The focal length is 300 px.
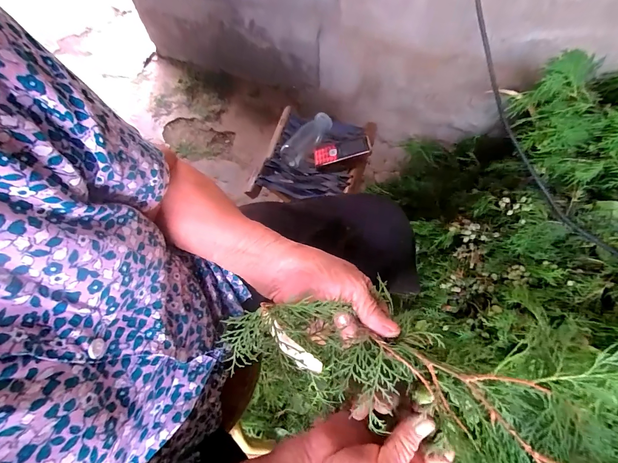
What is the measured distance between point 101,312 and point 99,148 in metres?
0.12

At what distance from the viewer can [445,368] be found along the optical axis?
0.24 m

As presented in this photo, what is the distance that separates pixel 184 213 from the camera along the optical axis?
300mm

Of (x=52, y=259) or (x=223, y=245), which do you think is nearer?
(x=52, y=259)

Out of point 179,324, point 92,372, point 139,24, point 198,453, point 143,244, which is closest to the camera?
point 92,372

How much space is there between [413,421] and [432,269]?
1.608 ft

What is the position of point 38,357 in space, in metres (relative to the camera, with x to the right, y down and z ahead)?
(-0.163, 0.076, 0.183)

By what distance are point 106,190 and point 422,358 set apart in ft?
0.94

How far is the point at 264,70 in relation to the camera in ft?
3.54

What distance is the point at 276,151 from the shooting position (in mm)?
696

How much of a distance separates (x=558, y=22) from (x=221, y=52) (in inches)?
38.88

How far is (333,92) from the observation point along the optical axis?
999 mm

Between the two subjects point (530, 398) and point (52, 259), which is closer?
point (52, 259)

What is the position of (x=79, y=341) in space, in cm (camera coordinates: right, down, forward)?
(-15.5, 7.5, 20.6)

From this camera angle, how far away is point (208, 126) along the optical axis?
1.08 m

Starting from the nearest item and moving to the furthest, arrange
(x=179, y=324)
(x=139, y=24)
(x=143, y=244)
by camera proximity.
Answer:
(x=143, y=244) → (x=179, y=324) → (x=139, y=24)

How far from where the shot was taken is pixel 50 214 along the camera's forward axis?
19.5 centimetres

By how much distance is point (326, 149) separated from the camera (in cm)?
68.0

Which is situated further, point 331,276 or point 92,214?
point 331,276

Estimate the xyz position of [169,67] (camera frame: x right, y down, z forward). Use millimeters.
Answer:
(-567, -667, 1235)

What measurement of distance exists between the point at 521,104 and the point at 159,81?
4.049ft

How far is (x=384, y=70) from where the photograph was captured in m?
0.87

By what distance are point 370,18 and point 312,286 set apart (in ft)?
2.74
